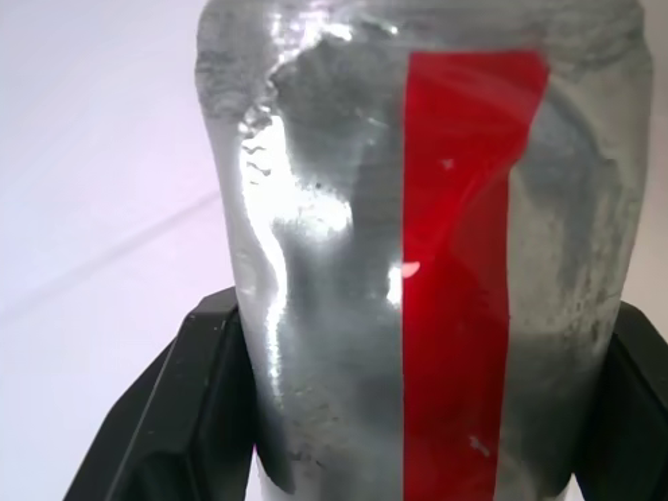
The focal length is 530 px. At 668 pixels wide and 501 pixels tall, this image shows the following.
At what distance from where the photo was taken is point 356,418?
0.214ft

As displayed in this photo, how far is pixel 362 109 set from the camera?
0.057m

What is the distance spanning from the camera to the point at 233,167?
0.063 metres

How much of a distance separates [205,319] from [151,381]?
0.47 inches

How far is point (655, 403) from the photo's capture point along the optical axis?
62mm

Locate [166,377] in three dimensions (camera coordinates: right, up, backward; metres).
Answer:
(-0.021, -0.016, -0.068)

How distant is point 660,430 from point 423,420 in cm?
2.8

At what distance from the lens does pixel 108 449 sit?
60mm

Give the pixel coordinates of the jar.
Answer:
(430, 282)

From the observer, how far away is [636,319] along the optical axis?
7.4 centimetres

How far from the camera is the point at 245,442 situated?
0.251 ft

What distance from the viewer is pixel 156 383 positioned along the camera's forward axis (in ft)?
0.221

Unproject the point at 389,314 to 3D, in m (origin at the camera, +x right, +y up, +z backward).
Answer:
(0.006, -0.007, -0.060)

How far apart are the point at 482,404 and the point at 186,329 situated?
0.136ft

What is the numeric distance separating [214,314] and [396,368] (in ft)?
0.097
